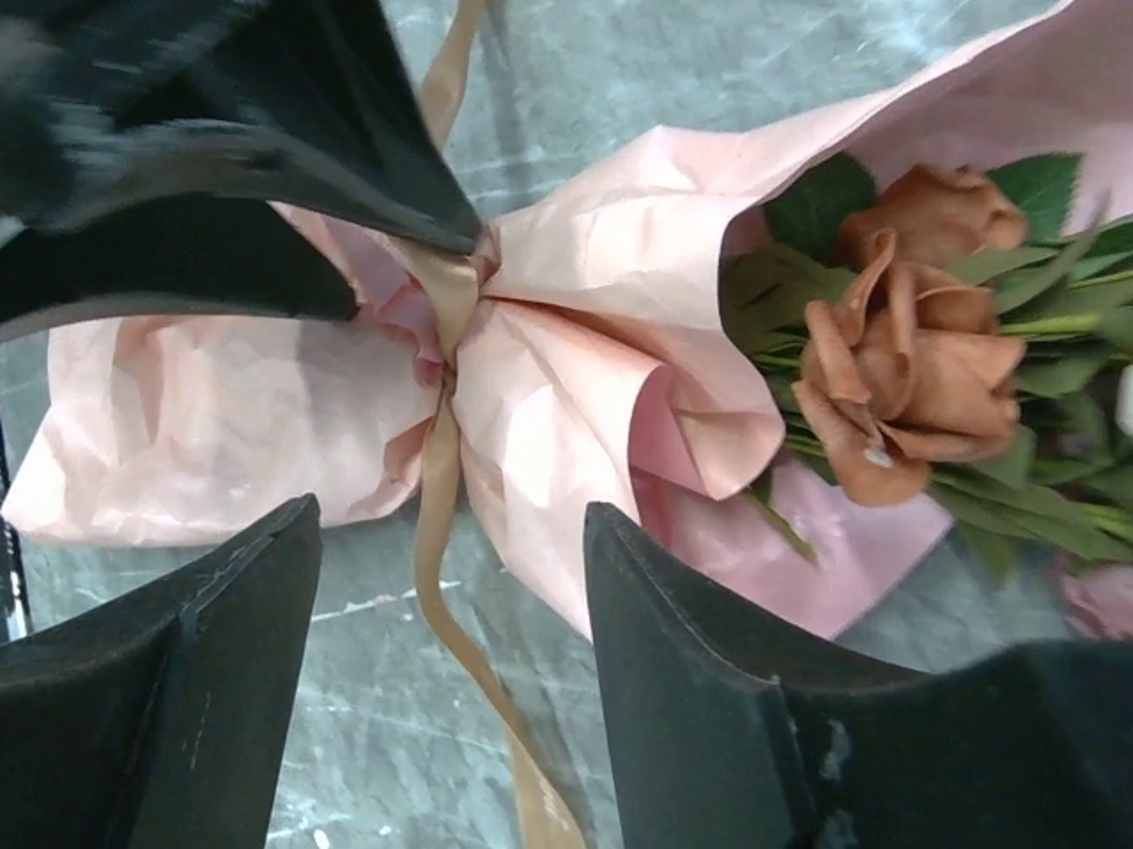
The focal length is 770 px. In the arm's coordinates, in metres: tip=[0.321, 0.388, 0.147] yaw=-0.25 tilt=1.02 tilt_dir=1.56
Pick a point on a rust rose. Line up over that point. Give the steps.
Rust rose: pixel (903, 393)
Going straight down, the gripper lands at: (538, 514)
Gap right in the picture ≈ 0.085 m
Gap up in the picture ≈ 0.025 m
Picture right, in the arm's axes = (cos(yaw), sin(yaw)) = (cos(-0.25), sin(-0.25)) = (0.969, -0.247)
Picture up, in the arm's axes = (-sin(yaw), cos(yaw)) = (0.247, 0.969)
Move = gap right · picture right + gap up · picture up = 0.085 · (0.969, -0.247) + 0.025 · (0.247, 0.969) = (0.089, 0.003) m
Target = tip + move = (0.321, 0.388) + (0.089, 0.003) = (0.410, 0.391) m
Length of the move = √(0.089² + 0.003²) = 0.089 m
Lined up before moving (within 0.02 m)? 0.089 ≥ 0.02, so no
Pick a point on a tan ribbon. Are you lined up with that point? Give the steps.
Tan ribbon: pixel (445, 275)
Going straight down, the gripper lands at: (538, 514)
Gap right in the picture ≈ -0.026 m
Gap up in the picture ≈ 0.068 m
Picture right, in the arm's axes = (cos(yaw), sin(yaw)) = (cos(-0.25), sin(-0.25)) = (0.969, -0.247)
Picture up, in the arm's axes = (-sin(yaw), cos(yaw)) = (0.247, 0.969)
Move = gap right · picture right + gap up · picture up = -0.026 · (0.969, -0.247) + 0.068 · (0.247, 0.969) = (-0.008, 0.072) m
Target = tip + move = (0.321, 0.388) + (-0.008, 0.072) = (0.313, 0.460) m
Length of the move = √((-0.008)² + 0.072²) = 0.072 m
Lined up (within 0.02 m)? 0.072 ≥ 0.02, so no
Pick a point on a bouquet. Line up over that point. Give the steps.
Bouquet: pixel (940, 326)
Going straight down, the gripper lands at: (538, 514)
Gap right in the picture ≈ 0.095 m
Gap up in the picture ≈ 0.042 m
Picture right, in the arm's axes = (cos(yaw), sin(yaw)) = (cos(-0.25), sin(-0.25)) = (0.969, -0.247)
Picture up, in the arm's axes = (-sin(yaw), cos(yaw)) = (0.247, 0.969)
Move = gap right · picture right + gap up · picture up = 0.095 · (0.969, -0.247) + 0.042 · (0.247, 0.969) = (0.102, 0.017) m
Target = tip + move = (0.321, 0.388) + (0.102, 0.017) = (0.423, 0.405) m
Length of the move = √(0.102² + 0.017²) = 0.103 m
Lined up before moving (within 0.02 m)? 0.103 ≥ 0.02, so no
